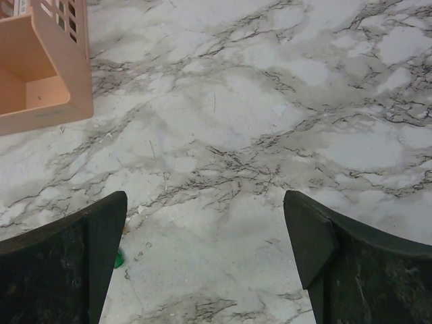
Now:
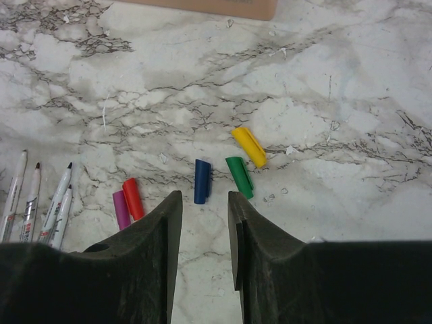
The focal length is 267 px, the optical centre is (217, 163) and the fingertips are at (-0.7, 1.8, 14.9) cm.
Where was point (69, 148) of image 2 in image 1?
out of view
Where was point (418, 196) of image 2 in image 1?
[248, 204]
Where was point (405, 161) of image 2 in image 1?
[227, 181]
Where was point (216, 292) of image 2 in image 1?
out of view
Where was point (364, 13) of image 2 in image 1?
[156, 90]
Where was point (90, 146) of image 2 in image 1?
out of view
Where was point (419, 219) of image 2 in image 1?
[256, 221]
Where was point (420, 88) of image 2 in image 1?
[213, 125]
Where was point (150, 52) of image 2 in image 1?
[2, 174]
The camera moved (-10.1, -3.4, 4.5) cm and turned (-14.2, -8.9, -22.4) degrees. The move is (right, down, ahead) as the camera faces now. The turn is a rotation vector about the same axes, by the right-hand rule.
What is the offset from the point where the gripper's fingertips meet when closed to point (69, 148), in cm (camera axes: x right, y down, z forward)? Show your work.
In image 1: out of view, so can't triangulate
Depth by eye ≈ 28.8 cm
Right of the camera ≈ -16.2 cm
Down from the camera ≈ -1.6 cm
From the fingertips = (right, down, depth) − fingertips = (-16.2, -1.6, 28.8) − (-0.7, 1.8, 14.9) = (-15.5, -3.4, 13.9) cm
Between the fingers? no
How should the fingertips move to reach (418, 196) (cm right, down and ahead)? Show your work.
In image 1: (248, 204)
Lens distortion: small
Corrected for the turn = (248, 204) rotated by (14.2, 8.9, 22.4) degrees = (284, 156)
Shift in x = 284 − 418 = -134 px
Pixels from centre = 284 − 217 = 67 px
Depth = (focal length × move right − pixels from centre × move ahead) / shift = (267 × (-10.1) − 67 × 4.5) / (-134) = (-2696.7 − 301.5) / (-134) = -2998.2 / (-134) = 22.4 cm
Right of the camera ≈ 17.2 cm
Down from the camera ≈ 2.9 cm
From the fingertips = (right, down, depth) − fingertips = (17.2, 2.9, 22.4) − (-0.7, 1.8, 14.9) = (17.9, 1.1, 7.5) cm
Between the fingers? no
